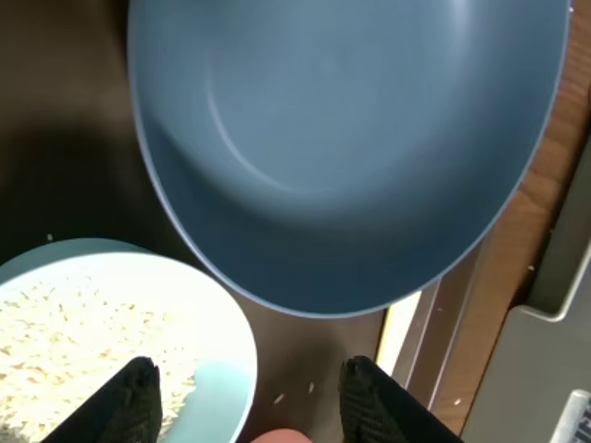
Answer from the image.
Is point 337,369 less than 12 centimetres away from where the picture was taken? no
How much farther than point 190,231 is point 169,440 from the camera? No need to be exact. 5 centimetres
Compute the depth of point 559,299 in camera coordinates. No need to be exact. 35 centimetres
